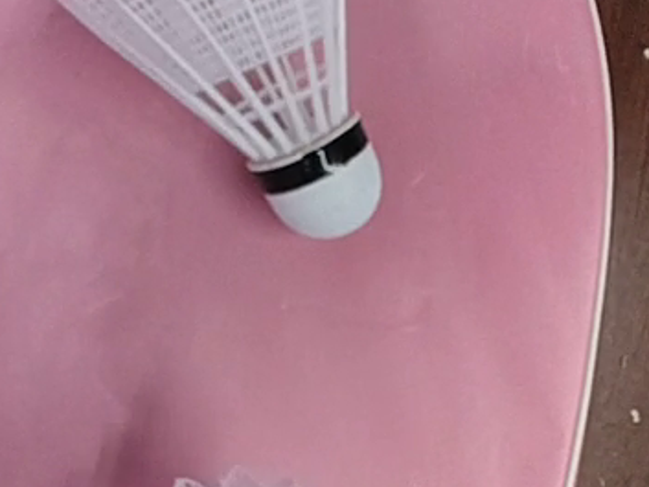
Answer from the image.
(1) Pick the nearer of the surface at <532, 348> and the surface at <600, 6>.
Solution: The surface at <532, 348>.
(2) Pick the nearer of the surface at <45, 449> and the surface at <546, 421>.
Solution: The surface at <45, 449>.
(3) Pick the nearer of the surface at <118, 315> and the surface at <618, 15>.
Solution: The surface at <118, 315>.
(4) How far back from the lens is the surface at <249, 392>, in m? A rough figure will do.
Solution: 0.14 m.
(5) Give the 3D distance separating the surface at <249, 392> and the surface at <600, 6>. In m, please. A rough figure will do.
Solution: 0.16 m.
